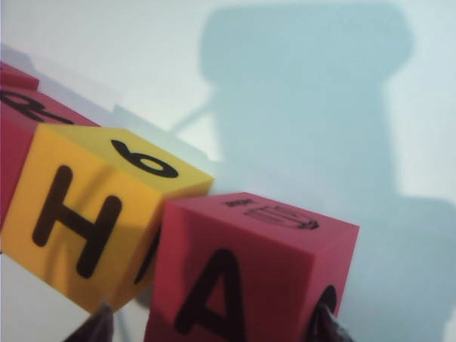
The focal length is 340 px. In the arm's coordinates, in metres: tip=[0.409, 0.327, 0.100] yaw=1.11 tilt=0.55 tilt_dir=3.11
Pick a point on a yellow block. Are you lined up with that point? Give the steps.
Yellow block: pixel (84, 227)
Going straight down, the gripper lands at: (215, 311)
Gap right in the image ≈ -0.050 m
Gap up in the image ≈ 0.019 m
Image right, in the arm's axes = (cos(yaw), sin(yaw)) = (cos(1.11), sin(1.11)) = (0.445, 0.896)
Image up, in the arm's axes = (-sin(yaw), cos(yaw)) = (-0.896, 0.445)
Move = gap right · image right + gap up · image up = -0.050 · (0.445, 0.896) + 0.019 · (-0.896, 0.445) = (-0.039, -0.036) m
Target = tip + move = (0.409, 0.327) + (-0.039, -0.036) = (0.370, 0.291) m
Distance to move = √((-0.039)² + (-0.036)²) = 0.053 m
Lined up (within 0.02 m)? 0.053 ≥ 0.02, so no
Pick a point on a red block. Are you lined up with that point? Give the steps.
Red block: pixel (241, 287)
Going straight down, the gripper lands at: (215, 311)
Gap right in the image ≈ 0.008 m
Gap up in the image ≈ 0.007 m
Image right, in the arm's axes = (cos(yaw), sin(yaw)) = (cos(1.11), sin(1.11)) = (0.445, 0.896)
Image up, in the arm's axes = (-sin(yaw), cos(yaw)) = (-0.896, 0.445)
Move = gap right · image right + gap up · image up = 0.008 · (0.445, 0.896) + 0.007 · (-0.896, 0.445) = (-0.003, 0.010) m
Target = tip + move = (0.409, 0.327) + (-0.003, 0.010) = (0.406, 0.337) m
Distance to move = √((-0.003)² + 0.010²) = 0.010 m
Lined up (within 0.02 m)? 0.010 < 0.02, so yes
